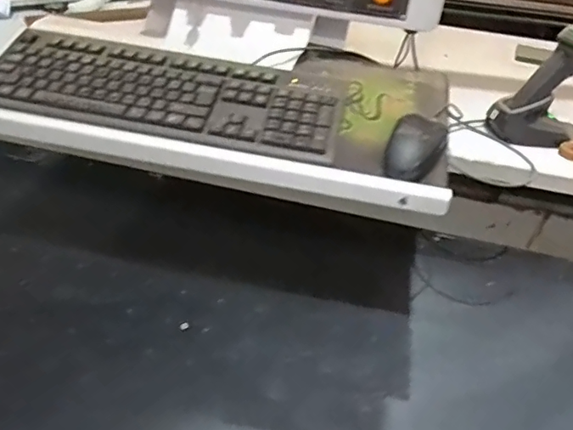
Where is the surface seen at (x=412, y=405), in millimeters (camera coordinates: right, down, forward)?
(135, 203, 557)

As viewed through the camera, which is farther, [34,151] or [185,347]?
[34,151]

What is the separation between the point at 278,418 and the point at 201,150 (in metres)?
0.291

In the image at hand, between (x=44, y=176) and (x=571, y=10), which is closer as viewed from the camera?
(x=44, y=176)

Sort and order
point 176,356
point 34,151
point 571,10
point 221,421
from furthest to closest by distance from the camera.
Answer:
1. point 571,10
2. point 34,151
3. point 176,356
4. point 221,421

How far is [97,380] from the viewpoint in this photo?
21.40 inches

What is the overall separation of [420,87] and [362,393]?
39.3 centimetres

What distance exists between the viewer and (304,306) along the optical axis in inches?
25.64

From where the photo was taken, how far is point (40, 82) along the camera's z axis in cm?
59.3

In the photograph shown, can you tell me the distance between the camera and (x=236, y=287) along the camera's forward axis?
25.84 inches

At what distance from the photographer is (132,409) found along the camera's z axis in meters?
0.525

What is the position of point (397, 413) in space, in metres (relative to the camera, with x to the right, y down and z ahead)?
(0.117, 0.208, 0.548)

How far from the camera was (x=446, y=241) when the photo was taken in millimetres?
783

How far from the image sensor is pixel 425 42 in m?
1.056

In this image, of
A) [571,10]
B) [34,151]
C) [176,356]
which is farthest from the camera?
[571,10]

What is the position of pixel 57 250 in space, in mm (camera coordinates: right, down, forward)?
(-300, 46, 678)

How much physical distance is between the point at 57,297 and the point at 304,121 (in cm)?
36.4

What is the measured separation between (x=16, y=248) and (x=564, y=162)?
75.9 centimetres

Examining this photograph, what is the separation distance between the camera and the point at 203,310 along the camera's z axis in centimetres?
63.5

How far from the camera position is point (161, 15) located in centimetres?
71.3

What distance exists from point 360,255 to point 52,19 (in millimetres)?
502

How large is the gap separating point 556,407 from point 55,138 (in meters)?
0.615

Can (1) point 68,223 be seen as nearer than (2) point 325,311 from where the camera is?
No
